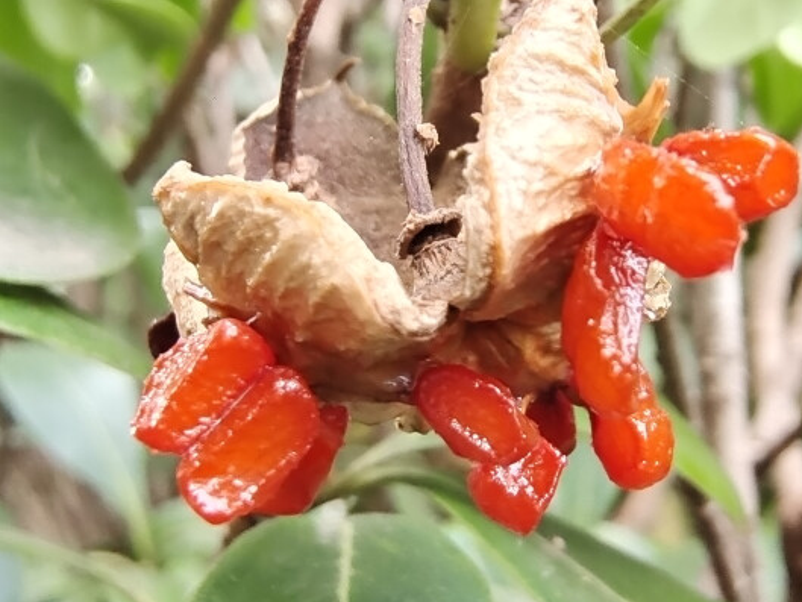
- length (the cluster of red seeds) (centimetres): 2.5
